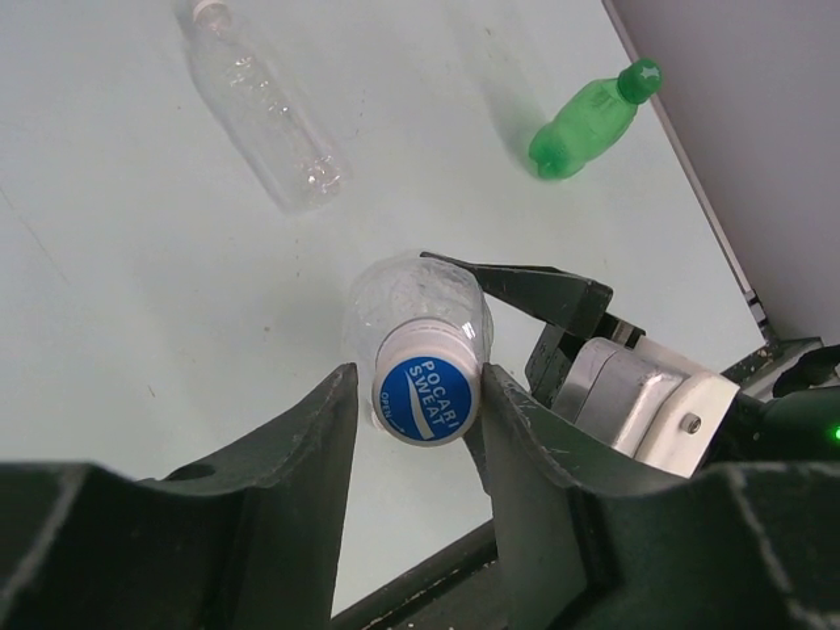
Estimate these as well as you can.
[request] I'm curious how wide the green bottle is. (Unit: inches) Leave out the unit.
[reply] 2.3
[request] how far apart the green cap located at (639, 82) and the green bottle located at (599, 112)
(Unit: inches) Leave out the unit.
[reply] 1.9
